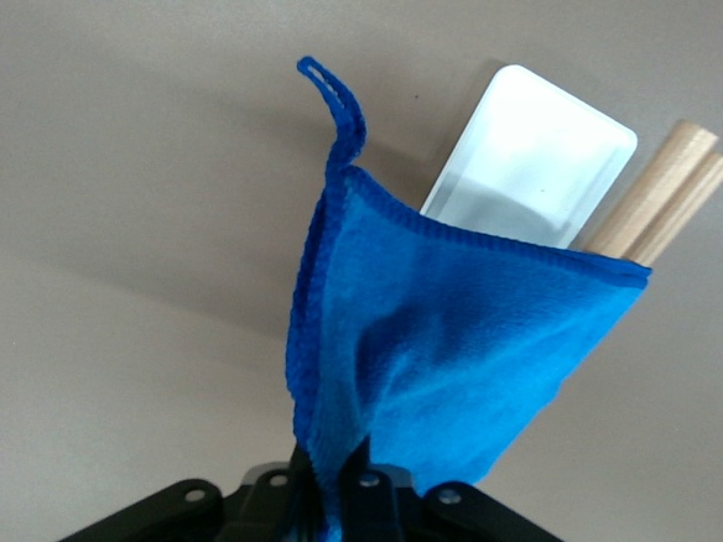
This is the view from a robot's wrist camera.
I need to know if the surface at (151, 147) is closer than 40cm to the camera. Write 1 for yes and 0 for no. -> 1
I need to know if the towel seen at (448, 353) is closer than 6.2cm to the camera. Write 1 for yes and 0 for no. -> 0
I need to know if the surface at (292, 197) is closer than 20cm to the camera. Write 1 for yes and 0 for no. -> 0
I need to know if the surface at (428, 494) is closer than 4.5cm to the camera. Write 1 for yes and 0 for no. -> 0
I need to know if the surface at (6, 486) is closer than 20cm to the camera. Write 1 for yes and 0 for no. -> 0
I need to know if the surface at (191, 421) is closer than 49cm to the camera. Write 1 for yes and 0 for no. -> 1
